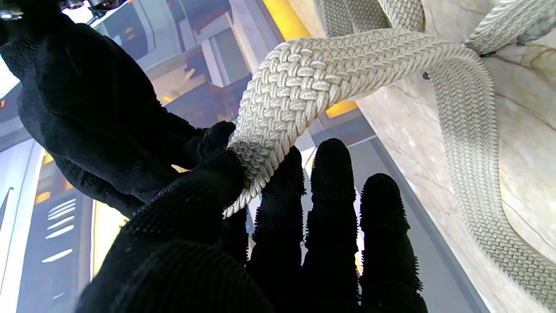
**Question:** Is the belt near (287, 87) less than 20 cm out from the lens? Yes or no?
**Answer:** Yes

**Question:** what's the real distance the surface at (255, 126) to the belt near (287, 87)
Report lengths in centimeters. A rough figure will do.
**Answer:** 2

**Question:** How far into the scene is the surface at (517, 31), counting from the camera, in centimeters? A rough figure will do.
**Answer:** 11

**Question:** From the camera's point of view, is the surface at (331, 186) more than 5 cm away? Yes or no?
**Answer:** Yes

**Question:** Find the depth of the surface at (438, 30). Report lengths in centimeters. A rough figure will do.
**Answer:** 18

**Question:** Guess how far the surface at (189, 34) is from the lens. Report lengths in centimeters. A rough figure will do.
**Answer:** 72

